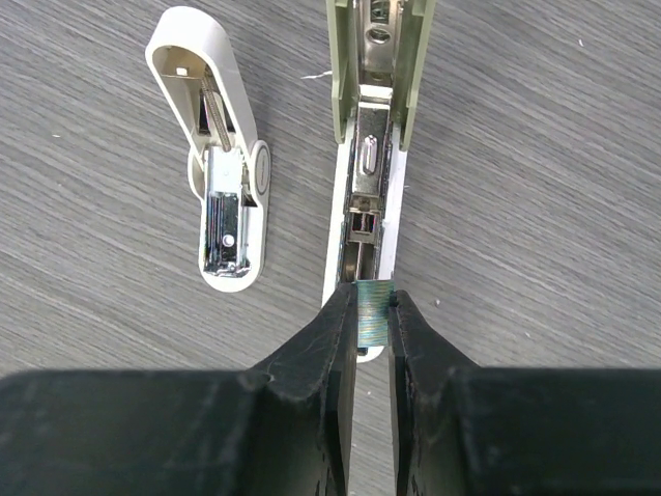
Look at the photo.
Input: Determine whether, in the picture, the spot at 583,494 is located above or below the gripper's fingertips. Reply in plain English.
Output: In the picture, the spot at 583,494 is below the gripper's fingertips.
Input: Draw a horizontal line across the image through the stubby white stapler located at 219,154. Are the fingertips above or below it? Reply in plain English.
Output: The fingertips appear below the stubby white stapler located at 219,154 in the image.
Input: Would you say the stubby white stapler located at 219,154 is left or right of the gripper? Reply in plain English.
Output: The answer is left.
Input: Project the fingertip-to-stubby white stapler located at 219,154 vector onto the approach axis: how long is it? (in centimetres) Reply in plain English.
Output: Something like 6.2 centimeters.
